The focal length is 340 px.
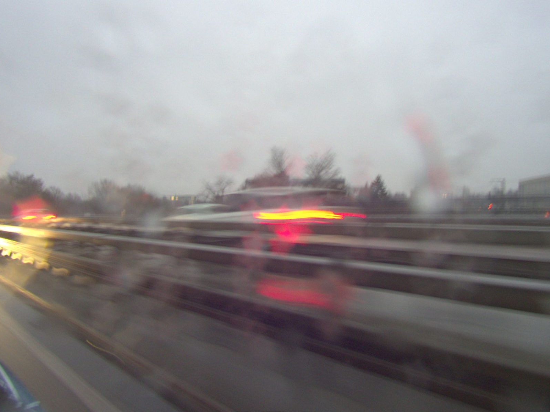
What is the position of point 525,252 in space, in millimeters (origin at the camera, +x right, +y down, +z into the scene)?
(2342, 422, 3201)

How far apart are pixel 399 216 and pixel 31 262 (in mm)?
9244

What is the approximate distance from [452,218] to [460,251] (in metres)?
0.54

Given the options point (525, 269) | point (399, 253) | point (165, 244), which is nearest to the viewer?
point (525, 269)

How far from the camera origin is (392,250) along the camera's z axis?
13.7ft

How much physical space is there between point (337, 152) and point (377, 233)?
328 cm

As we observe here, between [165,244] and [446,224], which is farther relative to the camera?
[165,244]

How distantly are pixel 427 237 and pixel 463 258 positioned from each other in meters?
0.44

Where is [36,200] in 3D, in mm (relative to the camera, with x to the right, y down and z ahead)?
(-52396, -1172, 75595)

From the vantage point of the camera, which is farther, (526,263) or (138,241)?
(138,241)

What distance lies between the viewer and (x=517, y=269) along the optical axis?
10.8ft

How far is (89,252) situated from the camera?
9.10 metres

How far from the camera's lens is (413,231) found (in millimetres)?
3545

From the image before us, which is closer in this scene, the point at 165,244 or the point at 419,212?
the point at 419,212

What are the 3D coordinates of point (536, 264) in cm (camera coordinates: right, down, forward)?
(248, 54, 323)

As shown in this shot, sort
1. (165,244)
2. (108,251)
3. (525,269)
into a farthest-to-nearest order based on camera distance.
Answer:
(108,251), (165,244), (525,269)

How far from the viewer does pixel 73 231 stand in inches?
411

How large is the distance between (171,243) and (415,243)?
15.8ft

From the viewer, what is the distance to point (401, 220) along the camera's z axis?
364 cm

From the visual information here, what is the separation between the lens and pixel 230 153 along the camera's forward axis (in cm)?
276

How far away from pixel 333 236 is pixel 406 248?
2.97 ft

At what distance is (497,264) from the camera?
3348mm

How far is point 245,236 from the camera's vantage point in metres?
8.26
